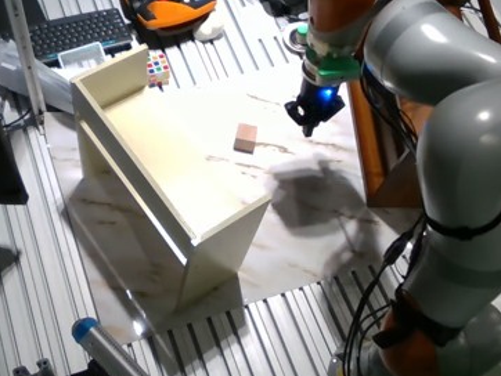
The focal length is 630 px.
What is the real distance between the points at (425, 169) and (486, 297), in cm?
23.0
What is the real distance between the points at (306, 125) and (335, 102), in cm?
7.4
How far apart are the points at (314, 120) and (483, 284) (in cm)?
55.1
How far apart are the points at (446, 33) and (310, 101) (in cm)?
41.6
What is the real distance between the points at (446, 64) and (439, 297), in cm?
33.2
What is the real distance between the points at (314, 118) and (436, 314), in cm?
53.8
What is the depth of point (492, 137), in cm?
74.1
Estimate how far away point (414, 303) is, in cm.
94.2
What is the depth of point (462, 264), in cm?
87.0
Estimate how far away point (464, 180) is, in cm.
76.8
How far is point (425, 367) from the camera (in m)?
0.952
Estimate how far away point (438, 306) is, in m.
0.914
